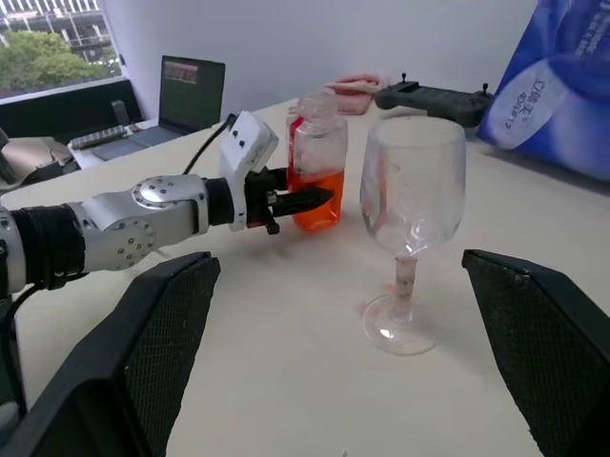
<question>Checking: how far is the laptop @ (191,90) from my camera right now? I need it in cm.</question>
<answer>About 101.1 centimeters.</answer>
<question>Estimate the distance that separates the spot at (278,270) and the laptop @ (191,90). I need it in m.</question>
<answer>About 0.797 meters.</answer>
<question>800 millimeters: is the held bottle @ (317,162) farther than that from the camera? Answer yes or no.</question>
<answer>No.</answer>
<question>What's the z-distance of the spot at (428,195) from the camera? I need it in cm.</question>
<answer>About 23.2 centimeters.</answer>
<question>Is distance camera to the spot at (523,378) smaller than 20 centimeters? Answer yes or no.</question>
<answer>Yes.</answer>
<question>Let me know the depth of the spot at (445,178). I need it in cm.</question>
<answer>About 22.7 centimeters.</answer>
